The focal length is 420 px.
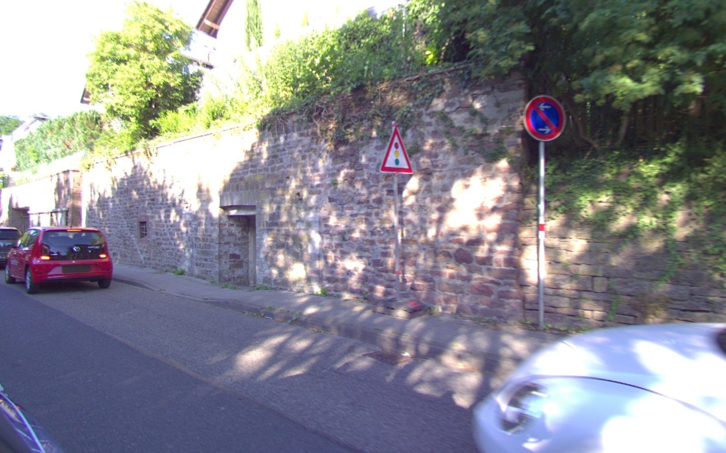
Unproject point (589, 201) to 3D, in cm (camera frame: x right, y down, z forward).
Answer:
(297, -32, 551)

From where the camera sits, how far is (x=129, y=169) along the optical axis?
1413 cm

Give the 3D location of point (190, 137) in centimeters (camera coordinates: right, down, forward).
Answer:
(-470, -237, 1130)

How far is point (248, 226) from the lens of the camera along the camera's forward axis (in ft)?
37.7

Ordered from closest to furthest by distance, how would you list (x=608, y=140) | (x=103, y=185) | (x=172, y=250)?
(x=608, y=140) < (x=172, y=250) < (x=103, y=185)

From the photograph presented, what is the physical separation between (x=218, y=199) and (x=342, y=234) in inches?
171

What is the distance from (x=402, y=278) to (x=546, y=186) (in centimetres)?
266

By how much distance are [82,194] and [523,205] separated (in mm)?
18742

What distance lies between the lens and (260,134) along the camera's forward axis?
9603 millimetres

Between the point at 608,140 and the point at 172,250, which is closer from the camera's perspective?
the point at 608,140

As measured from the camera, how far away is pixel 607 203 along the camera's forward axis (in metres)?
5.44

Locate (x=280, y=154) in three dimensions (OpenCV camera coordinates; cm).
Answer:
(-183, -154, 914)

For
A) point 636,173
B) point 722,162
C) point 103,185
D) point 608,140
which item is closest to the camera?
point 722,162

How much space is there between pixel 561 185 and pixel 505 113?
1.26m

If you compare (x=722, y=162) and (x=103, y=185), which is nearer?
(x=722, y=162)

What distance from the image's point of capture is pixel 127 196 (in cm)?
1429

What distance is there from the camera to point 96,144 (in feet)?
66.0

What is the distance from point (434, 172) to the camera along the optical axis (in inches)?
264

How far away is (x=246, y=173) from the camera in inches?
390

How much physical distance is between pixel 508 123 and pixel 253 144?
597 centimetres

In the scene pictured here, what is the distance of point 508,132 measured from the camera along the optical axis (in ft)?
19.8

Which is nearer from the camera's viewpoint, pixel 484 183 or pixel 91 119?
pixel 484 183

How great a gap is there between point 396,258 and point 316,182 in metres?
2.36
